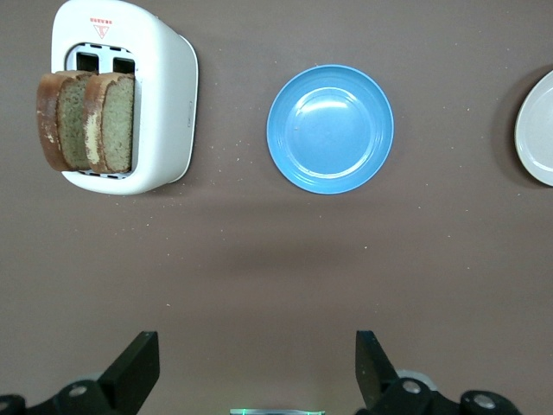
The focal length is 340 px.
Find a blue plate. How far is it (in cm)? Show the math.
Position in the image: (330, 128)
Opposite edges: (330, 65), (330, 194)
Span in the image = 194 − 65 = 129 px
Physical span ≈ 19.8 cm
Distance from the camera = focal length × physical span ÷ span in the image = 340 × 19.8 ÷ 129 = 52.2 cm
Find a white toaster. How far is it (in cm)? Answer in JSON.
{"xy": [164, 94], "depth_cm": 39.9}
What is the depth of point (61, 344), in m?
0.652
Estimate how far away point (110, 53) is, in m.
0.376
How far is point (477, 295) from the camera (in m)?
0.615
